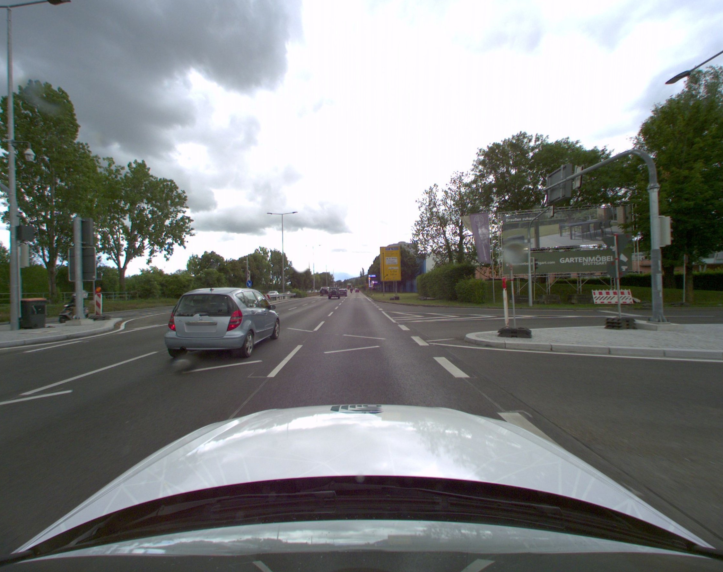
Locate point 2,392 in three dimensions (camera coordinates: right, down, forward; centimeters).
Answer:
(-562, 164, 469)

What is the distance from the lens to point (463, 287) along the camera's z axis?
2572 cm

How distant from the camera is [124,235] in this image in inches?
1787

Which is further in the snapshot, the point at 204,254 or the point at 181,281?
the point at 204,254

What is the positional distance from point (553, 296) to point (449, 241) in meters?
19.2

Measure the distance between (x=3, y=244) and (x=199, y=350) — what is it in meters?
46.2

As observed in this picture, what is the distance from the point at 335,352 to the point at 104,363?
5.06 metres

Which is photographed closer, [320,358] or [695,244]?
[320,358]

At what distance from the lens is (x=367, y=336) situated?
390 inches

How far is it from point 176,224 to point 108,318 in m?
36.4

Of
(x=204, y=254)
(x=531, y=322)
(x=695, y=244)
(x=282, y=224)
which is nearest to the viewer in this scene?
(x=531, y=322)

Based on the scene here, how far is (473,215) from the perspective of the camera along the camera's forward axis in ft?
80.6

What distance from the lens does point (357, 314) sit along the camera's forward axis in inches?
730

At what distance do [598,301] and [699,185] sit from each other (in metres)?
7.95

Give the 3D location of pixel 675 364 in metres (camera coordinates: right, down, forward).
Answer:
(6.19, 1.54, 6.36)

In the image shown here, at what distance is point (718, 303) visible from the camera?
1999cm

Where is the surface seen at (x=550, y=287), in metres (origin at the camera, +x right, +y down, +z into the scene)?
(13.51, 0.11, 22.73)

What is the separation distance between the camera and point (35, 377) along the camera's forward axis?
5.54 m

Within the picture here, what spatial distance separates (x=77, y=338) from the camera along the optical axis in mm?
9530

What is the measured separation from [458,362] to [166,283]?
50109 millimetres

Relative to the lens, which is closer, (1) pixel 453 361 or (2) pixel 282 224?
(1) pixel 453 361

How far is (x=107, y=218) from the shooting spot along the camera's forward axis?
39.0m

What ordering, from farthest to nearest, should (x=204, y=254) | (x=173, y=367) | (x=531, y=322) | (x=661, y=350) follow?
(x=204, y=254), (x=531, y=322), (x=661, y=350), (x=173, y=367)
